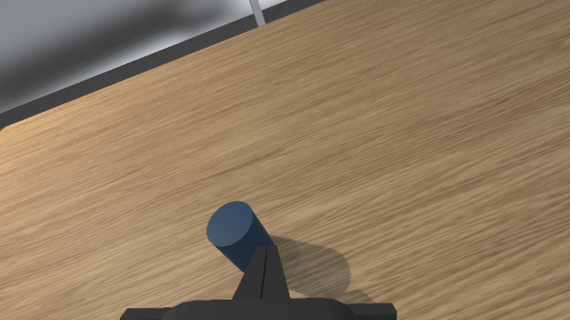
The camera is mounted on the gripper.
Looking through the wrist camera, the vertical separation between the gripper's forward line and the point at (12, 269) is 9 centimetres down.
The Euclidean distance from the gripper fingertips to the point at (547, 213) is 20 centimetres.
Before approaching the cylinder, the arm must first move 2 centimetres left and 1 centimetre up.
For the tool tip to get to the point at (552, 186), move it 21 centimetres right, 4 centimetres up and 2 centimetres forward.
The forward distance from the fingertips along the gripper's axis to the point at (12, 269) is 11 centimetres.
